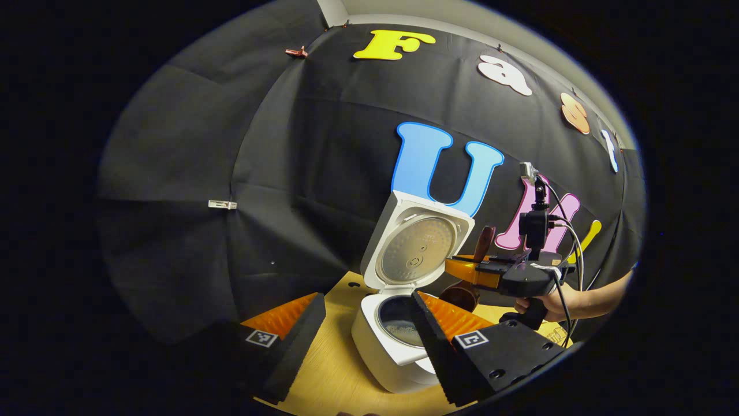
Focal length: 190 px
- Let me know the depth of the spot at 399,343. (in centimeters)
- 24.1 cm
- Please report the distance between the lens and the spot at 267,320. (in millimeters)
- 85 mm
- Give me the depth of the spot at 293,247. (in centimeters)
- 65.3 cm
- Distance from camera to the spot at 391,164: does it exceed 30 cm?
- yes
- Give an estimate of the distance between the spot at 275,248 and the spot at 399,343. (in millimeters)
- 567 mm
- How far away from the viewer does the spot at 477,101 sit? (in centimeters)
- 40.7 cm
